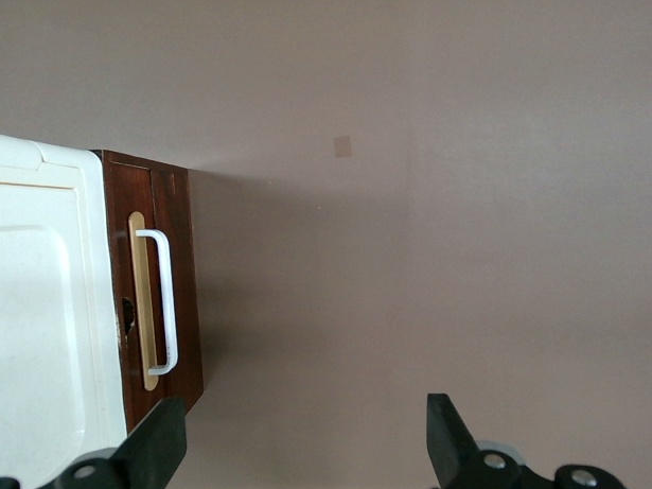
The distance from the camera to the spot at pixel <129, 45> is 59.6 cm.
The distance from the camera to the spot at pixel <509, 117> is 57.2 cm.
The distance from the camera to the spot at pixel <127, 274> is 44.9 cm.
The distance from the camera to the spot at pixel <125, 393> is 43.5 cm.
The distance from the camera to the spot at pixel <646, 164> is 56.6 cm.
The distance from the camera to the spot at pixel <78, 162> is 38.3 cm.
